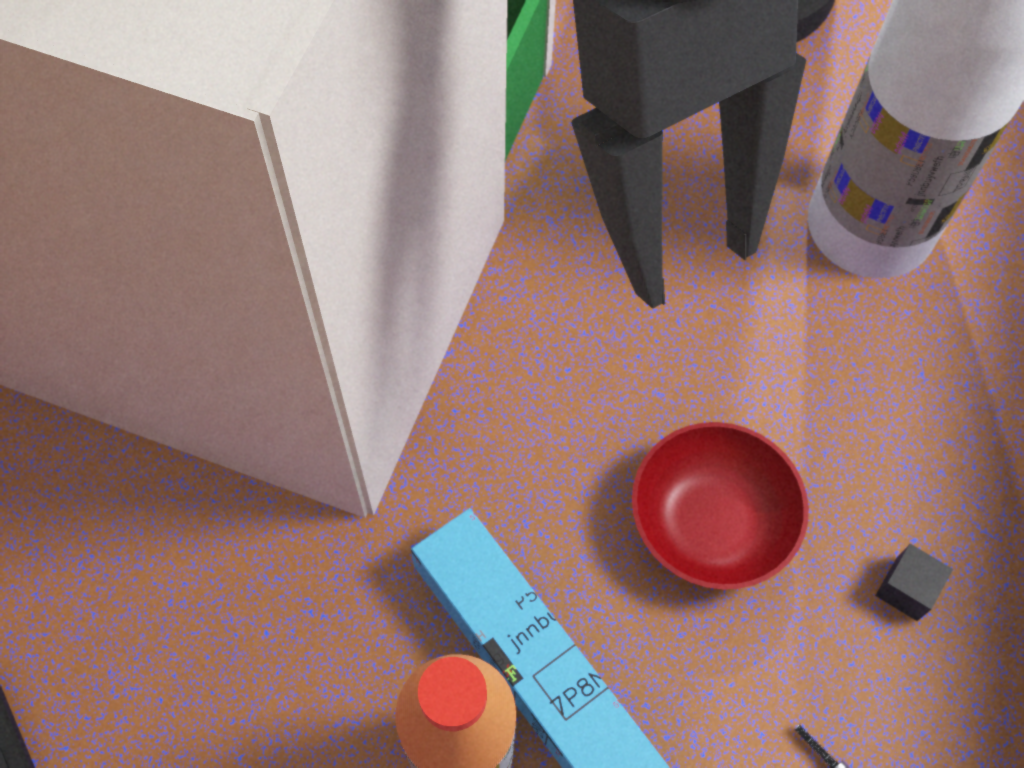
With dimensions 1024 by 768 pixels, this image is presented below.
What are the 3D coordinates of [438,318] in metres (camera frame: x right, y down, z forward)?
(-0.044, -0.040, 0.767)

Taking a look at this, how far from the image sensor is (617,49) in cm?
48.3

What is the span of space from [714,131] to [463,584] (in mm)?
383

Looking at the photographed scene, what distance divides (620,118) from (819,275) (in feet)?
1.248

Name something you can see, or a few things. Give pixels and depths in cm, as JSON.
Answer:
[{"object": "bolt", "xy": [820, 749], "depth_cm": 71.2}, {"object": "block", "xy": [914, 582], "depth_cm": 73.3}]

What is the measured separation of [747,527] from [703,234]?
21.0 cm

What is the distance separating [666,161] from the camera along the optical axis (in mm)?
887

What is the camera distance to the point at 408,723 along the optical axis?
1.921 feet

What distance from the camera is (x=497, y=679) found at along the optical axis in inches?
23.60

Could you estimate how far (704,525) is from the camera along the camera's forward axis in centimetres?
77.1

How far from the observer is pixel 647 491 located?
76.5cm

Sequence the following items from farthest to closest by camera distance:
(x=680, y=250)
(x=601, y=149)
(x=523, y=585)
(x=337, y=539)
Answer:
(x=680, y=250) → (x=337, y=539) → (x=523, y=585) → (x=601, y=149)

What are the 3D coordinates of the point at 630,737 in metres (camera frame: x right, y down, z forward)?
(0.064, 0.191, 0.685)

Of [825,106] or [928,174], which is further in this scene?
[825,106]

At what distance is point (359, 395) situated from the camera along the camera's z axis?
2.119ft

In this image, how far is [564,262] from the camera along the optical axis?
852mm

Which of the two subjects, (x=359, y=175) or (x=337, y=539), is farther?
(x=337, y=539)

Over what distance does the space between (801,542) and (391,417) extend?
0.249 m
